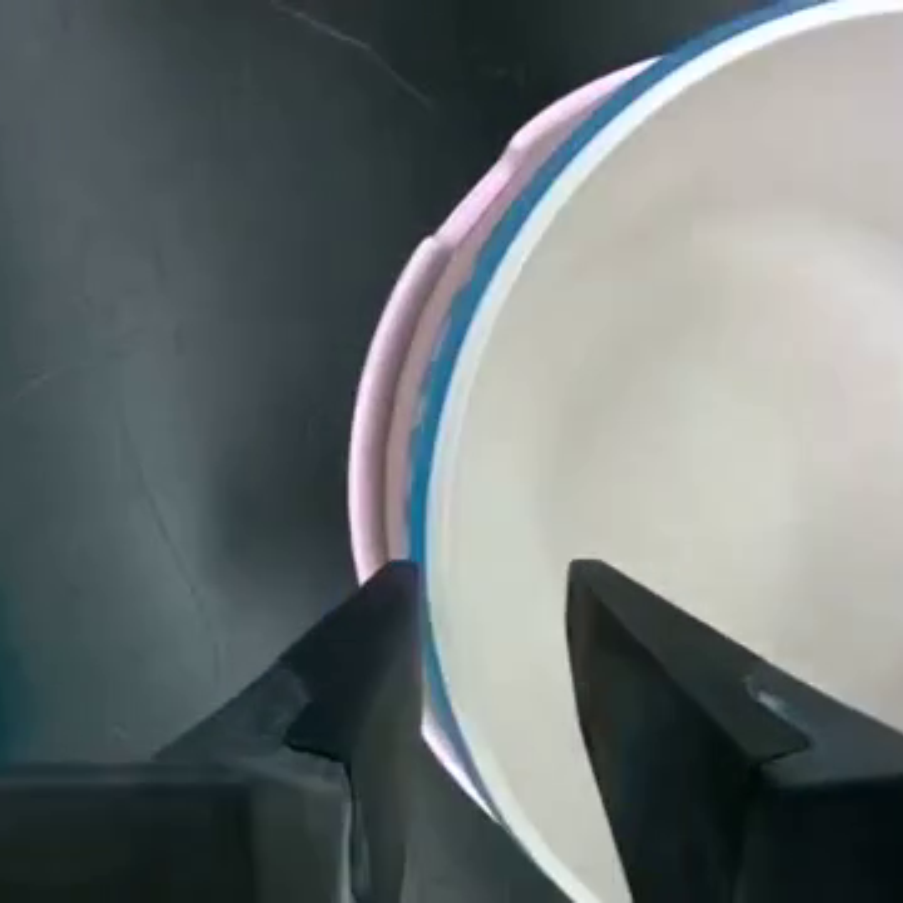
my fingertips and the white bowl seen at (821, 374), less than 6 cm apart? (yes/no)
no
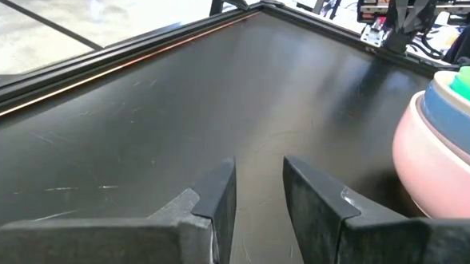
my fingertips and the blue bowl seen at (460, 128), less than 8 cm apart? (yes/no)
no
